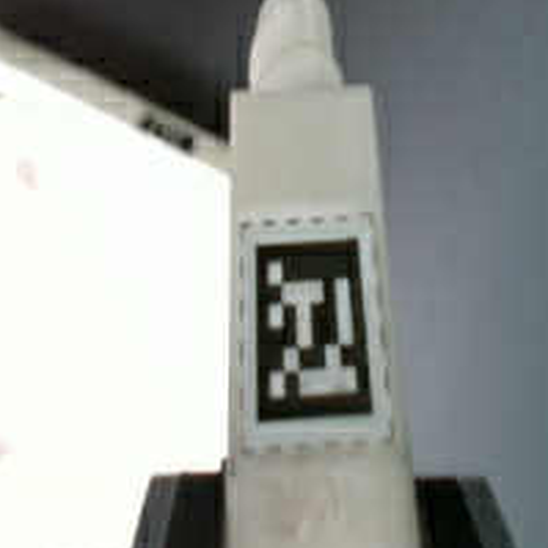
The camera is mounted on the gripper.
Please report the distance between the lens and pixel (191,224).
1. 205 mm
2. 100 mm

1

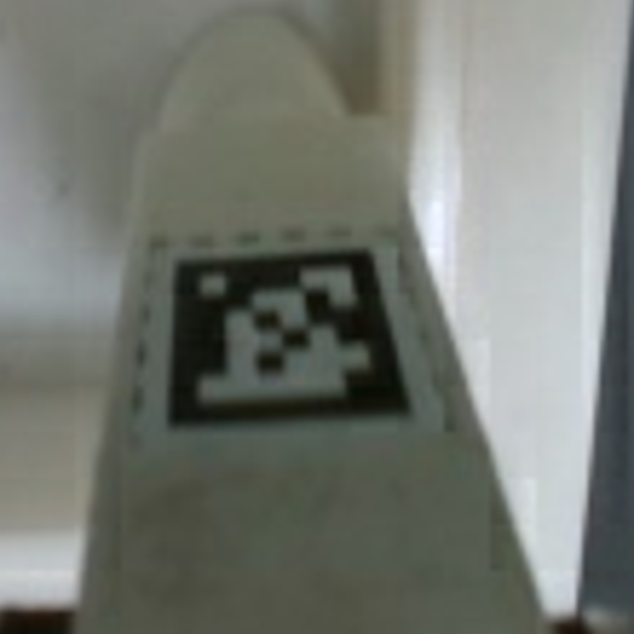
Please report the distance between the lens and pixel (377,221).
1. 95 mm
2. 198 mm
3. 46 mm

1

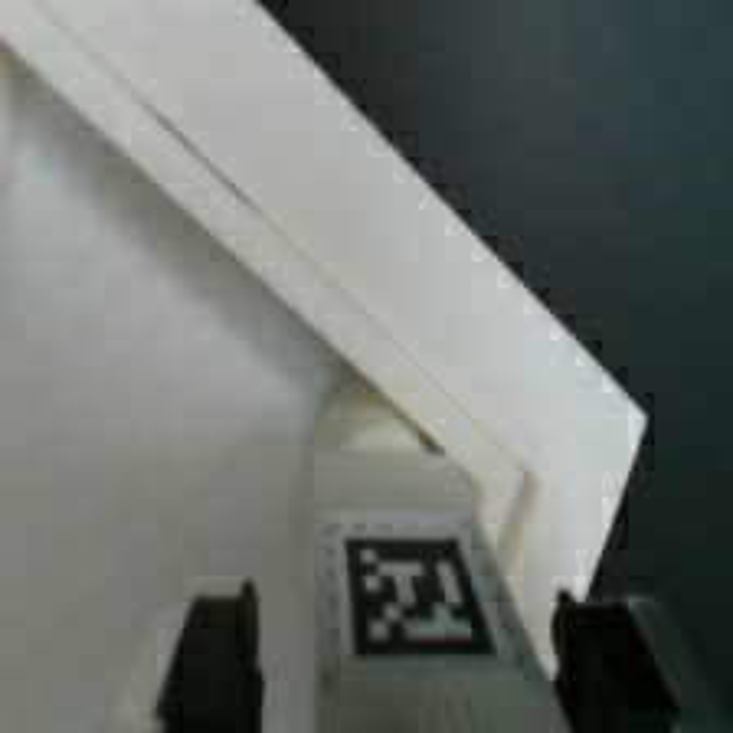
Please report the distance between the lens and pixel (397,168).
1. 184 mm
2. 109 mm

2

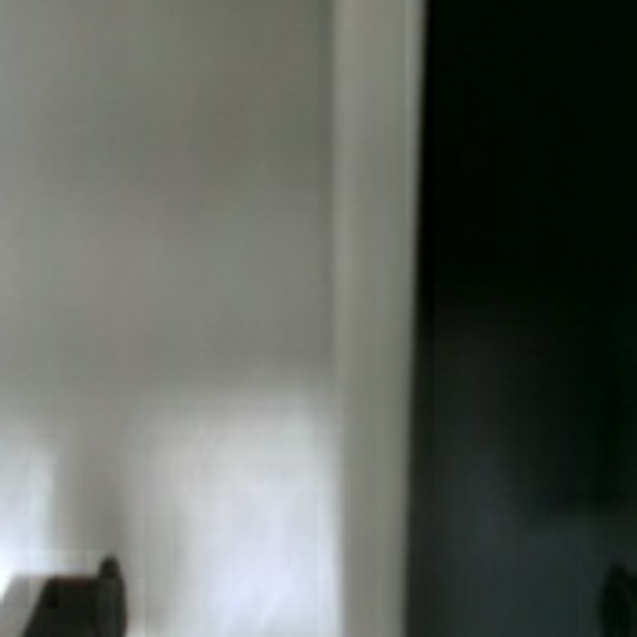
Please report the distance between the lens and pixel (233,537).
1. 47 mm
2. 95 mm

2

